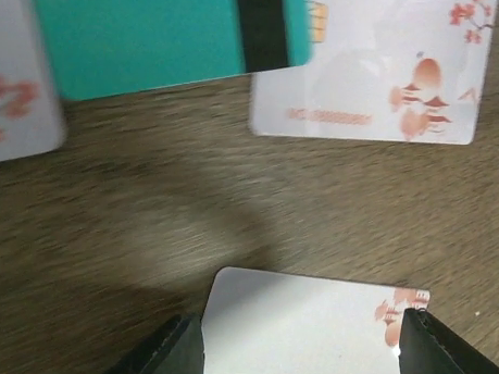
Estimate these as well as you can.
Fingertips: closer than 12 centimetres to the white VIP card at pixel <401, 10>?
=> Yes
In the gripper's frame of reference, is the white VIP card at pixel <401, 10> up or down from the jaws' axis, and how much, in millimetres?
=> 66 millimetres up
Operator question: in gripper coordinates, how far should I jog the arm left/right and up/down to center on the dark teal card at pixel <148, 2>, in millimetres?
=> 28 millimetres left, 69 millimetres up
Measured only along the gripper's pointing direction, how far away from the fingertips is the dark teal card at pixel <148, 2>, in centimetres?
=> 1.1 centimetres
